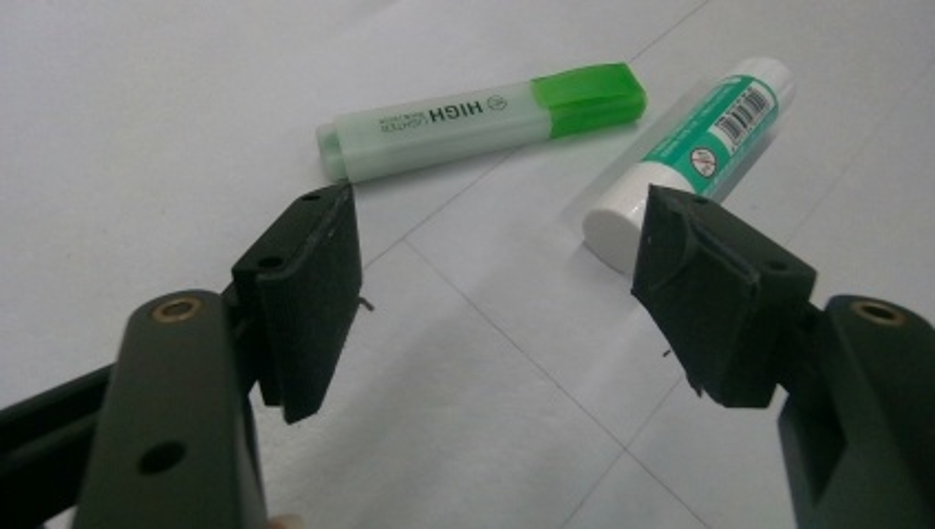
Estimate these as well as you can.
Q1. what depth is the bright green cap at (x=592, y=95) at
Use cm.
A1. 17.4 centimetres.

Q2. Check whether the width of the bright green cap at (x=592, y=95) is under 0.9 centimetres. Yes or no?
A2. No.

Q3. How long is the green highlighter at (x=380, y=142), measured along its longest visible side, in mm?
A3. 117 millimetres.

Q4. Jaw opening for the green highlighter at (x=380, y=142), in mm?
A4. 23 millimetres.

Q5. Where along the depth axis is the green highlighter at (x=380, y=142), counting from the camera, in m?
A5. 0.161 metres.

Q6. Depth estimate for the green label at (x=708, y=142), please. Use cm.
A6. 15.0 centimetres.

